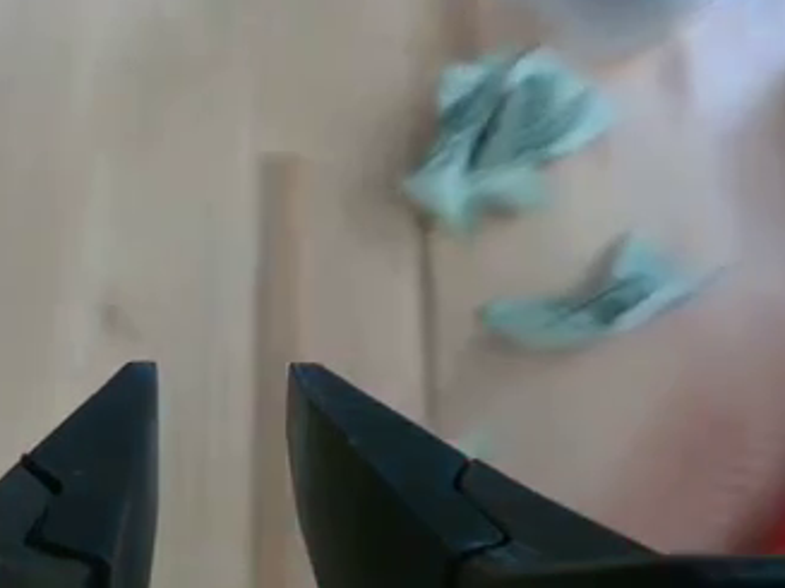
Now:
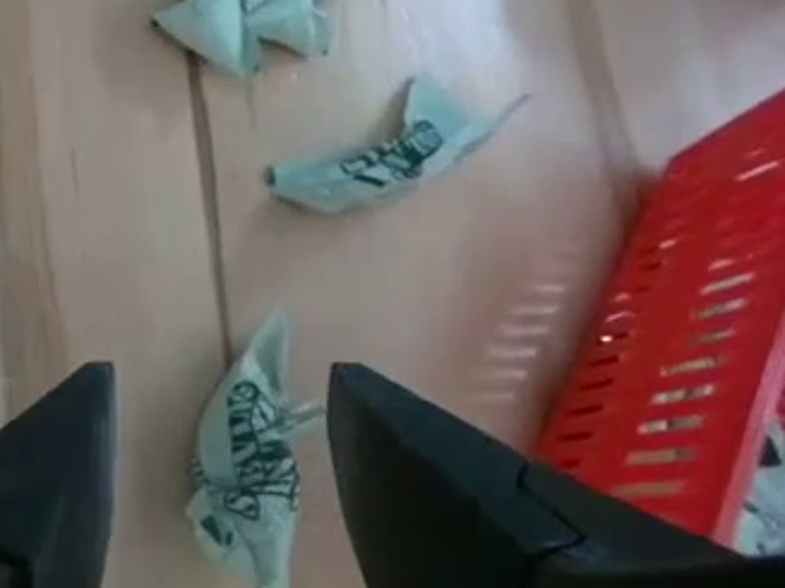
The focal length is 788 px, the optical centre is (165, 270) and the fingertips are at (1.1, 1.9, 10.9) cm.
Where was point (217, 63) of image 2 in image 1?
[442, 222]
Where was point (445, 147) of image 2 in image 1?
[653, 297]
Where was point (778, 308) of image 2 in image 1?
out of view
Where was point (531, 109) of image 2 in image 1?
[752, 269]
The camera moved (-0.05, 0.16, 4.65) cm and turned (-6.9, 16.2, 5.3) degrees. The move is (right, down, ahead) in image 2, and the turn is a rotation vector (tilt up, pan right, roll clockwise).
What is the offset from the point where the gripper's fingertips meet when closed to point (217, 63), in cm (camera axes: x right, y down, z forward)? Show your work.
In image 1: (442, 222)
Lens distortion: small
Corrected for the turn = (442, 222) rotated by (6.9, -16.2, -5.3) degrees = (201, 116)
Parallax in y = 116 - 63 = 53 px
Pixels from centre = 116 - 270 = -154 px
Depth = (focal length * move down - pixels from centre * move ahead) / parallax = (788 * 0.16 - (-154) * 4.65) / 53 = (126.08 - (-716.1)) / 53 = 842.18 / 53 = 15.9 cm
Right of the camera = (x - centre x) * depth / focal length = (217 - 165) * 15.9 / 788 = 1.0 cm
Down from the camera = (y - centre y) * depth / focal length = (63 - 270) * 15.9 / 788 = -4.2 cm
Offset = (right, down, depth) - fingertips = (1.0, -4.2, 15.9) - (1.1, 1.9, 10.9) = (-0.1, -6.1, 5.0) cm
Between the fingers? no
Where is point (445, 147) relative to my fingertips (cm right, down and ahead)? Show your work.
In image 1: (653, 297)
Lens distortion: small
Corrected for the turn = (653, 297) rotated by (6.9, -16.2, -5.3) degrees = (383, 173)
Parallax in x = 383 - 445 = -62 px
Pixels from centre = 383 - 165 = 218 px
Depth = (focal length * move right - pixels from centre * move ahead) / parallax = (788 * (-0.05) - 218 * 4.65) / (-62) = (-39.4 - 1013.7) / (-62) = -1053.1 / (-62) = 17.0 cm
Right of the camera = (x - centre x) * depth / focal length = (445 - 165) * 17.0 / 788 = 6.0 cm
Down from the camera = (y - centre y) * depth / focal length = (147 - 270) * 17.0 / 788 = -2.7 cm
Offset = (right, down, depth) - fingertips = (6.0, -2.7, 17.0) - (1.1, 1.9, 10.9) = (4.9, -4.6, 6.1) cm
Between the fingers? no
